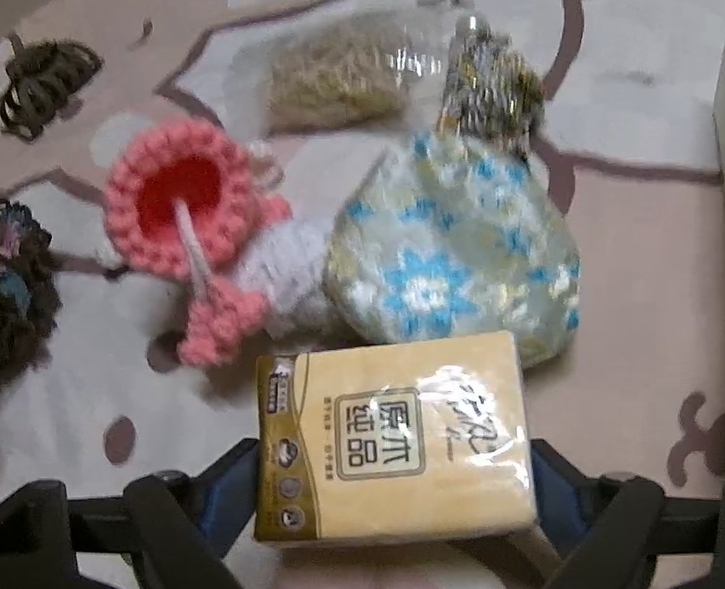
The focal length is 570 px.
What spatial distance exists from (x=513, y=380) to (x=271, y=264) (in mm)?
106

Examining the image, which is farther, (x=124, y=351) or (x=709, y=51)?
(x=709, y=51)

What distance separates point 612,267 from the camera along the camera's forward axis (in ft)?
0.704

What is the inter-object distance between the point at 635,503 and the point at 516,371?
0.051m

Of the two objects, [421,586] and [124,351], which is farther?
[124,351]

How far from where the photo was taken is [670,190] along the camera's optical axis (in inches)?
9.07

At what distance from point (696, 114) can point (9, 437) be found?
0.380m

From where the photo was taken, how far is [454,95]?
24.4 cm

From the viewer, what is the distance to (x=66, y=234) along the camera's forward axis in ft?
0.973

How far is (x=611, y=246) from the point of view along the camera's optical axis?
8.65 inches

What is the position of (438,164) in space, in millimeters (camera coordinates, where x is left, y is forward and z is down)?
(-27, 204, -47)

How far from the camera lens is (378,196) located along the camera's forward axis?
0.195 metres

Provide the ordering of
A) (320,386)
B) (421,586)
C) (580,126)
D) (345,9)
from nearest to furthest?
(320,386) → (421,586) → (580,126) → (345,9)

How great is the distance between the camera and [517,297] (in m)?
0.179

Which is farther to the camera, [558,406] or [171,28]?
[171,28]

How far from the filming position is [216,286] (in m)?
0.190

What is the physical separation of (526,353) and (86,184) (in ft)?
0.897

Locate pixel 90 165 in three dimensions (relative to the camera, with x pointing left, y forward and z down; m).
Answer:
(0.172, 0.327, -0.081)

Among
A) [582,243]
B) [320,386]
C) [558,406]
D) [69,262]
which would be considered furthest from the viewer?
[69,262]

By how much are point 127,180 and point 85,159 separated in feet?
0.623

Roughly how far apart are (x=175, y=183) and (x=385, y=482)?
0.127m

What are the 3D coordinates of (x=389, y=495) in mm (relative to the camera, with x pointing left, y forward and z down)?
(-6, 120, 44)

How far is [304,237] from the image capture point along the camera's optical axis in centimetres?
20.6
